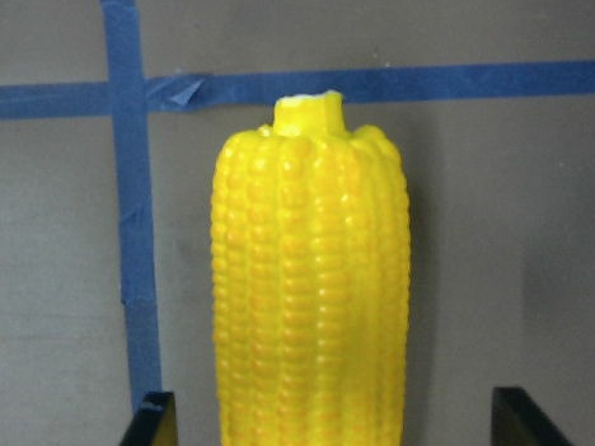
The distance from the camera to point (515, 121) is 17.5 cm.
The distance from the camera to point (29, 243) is 17.7 cm.
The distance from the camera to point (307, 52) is 16.9 cm.
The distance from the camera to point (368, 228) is 13.9 cm.
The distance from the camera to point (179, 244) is 17.8 cm.
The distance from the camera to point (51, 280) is 17.9 cm.
